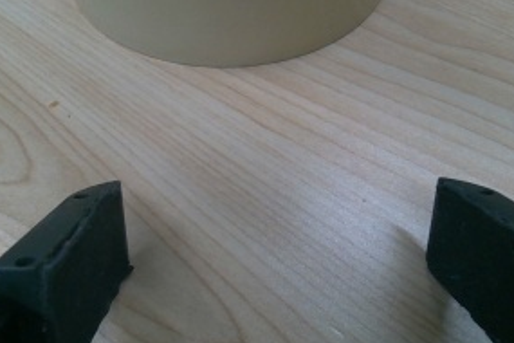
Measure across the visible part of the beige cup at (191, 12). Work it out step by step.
True size ≈ 10.6 cm
Edges: (82, 12), (372, 12)
Apparent size = 372 − 82 = 290 px
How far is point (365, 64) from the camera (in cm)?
13.6
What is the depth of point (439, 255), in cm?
8.8
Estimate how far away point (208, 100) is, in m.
0.128
